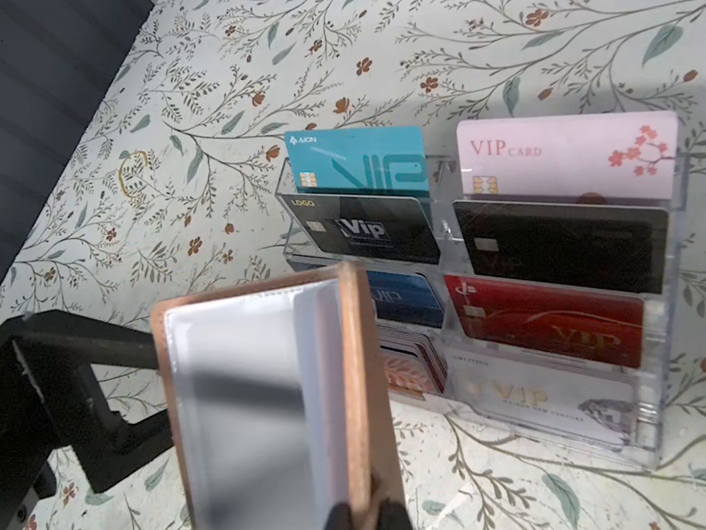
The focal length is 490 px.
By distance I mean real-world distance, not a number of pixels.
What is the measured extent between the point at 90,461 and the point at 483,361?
171 mm

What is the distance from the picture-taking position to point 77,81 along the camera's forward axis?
672 millimetres

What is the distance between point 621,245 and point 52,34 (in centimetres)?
71.5

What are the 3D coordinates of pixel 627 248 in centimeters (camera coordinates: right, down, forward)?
(11.4, -0.7, 20.0)

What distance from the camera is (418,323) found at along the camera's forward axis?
0.942ft

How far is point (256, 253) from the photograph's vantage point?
41.3cm

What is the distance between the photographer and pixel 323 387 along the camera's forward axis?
0.492 feet

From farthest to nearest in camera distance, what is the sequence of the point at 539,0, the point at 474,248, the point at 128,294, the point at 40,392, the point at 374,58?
1. the point at 128,294
2. the point at 374,58
3. the point at 539,0
4. the point at 474,248
5. the point at 40,392

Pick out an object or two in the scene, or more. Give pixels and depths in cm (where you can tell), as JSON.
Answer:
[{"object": "card holder", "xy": [241, 400], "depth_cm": 15.9}, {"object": "clear rack", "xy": [656, 414]}]

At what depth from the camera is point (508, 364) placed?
23.4 cm

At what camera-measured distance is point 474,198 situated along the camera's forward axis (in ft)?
0.77

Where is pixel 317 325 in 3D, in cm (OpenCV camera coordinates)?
(-1.1, 1.7, 14.9)

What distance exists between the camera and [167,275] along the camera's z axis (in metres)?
0.46

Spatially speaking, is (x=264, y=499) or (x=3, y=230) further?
(x=3, y=230)

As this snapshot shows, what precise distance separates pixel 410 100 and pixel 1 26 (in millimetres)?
524

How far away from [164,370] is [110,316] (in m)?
0.35

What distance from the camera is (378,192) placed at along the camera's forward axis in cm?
26.2

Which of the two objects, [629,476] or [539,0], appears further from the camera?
[539,0]
